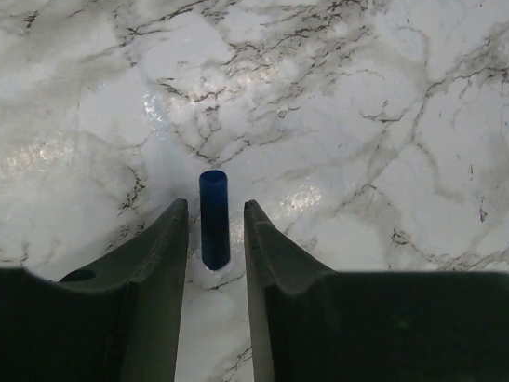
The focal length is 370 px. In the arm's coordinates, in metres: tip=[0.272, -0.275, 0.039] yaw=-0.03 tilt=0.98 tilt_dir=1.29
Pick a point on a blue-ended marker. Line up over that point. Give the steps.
Blue-ended marker: at (212, 181)
Going straight down, the gripper lands at: (216, 208)
Error right in the image: about -0.002 m
Error up in the image: about 0.011 m
Image right, in the arm's axes = (cos(yaw), sin(yaw)) = (cos(-0.03), sin(-0.03)) = (1.000, -0.030)
Image up, in the arm's axes = (-sin(yaw), cos(yaw)) = (0.030, 1.000)
Move = error right * image right + error up * image up = -0.002 * (1.000, -0.030) + 0.011 * (0.030, 1.000) = (-0.002, 0.011) m
New position = tip + move = (0.272, -0.275) + (-0.002, 0.011) = (0.270, -0.264) m
Length of the move = sqrt((-0.002)^2 + 0.011^2) = 0.011 m
Lined up before the move (within 0.02 m)? 0.011 < 0.02, so yes
